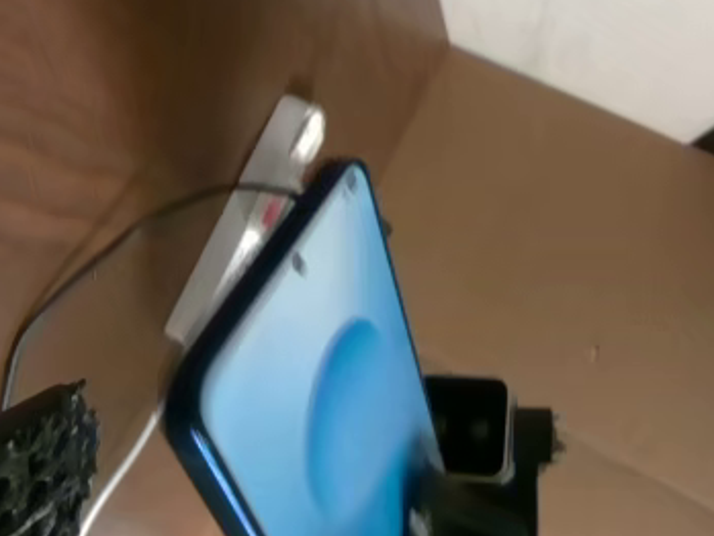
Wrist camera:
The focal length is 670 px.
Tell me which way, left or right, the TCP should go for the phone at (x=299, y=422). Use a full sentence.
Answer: From the hand's current position, the phone at (x=299, y=422) is to the left.
